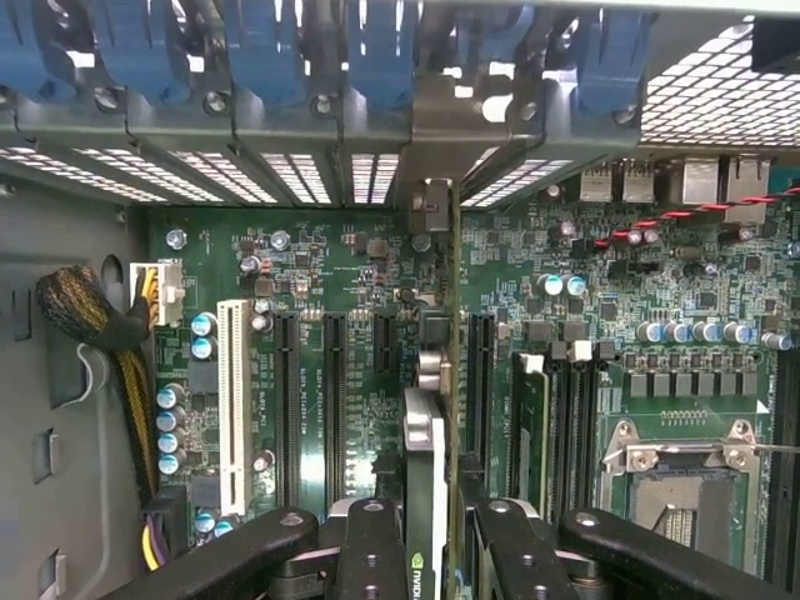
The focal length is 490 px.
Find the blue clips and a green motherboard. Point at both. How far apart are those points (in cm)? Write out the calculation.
Blue clips: pixel (375, 51), depth ~ 8.3 cm
Green motherboard: pixel (339, 268), depth ~ 20.7 cm
Offset across the image ~ 3.4 cm
Depth offset = 20.7 - 8.3 = 12.4 cm
Total distance = sqrt(offset across the image**2 + depth offset**2) = sqrt(3.4**2 + 12.4**2) = 12.9 cm
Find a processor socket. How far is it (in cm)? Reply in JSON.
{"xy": [683, 481], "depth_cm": 22.1}
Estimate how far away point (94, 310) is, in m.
0.137
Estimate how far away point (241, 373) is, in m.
0.195
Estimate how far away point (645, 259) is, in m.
0.215
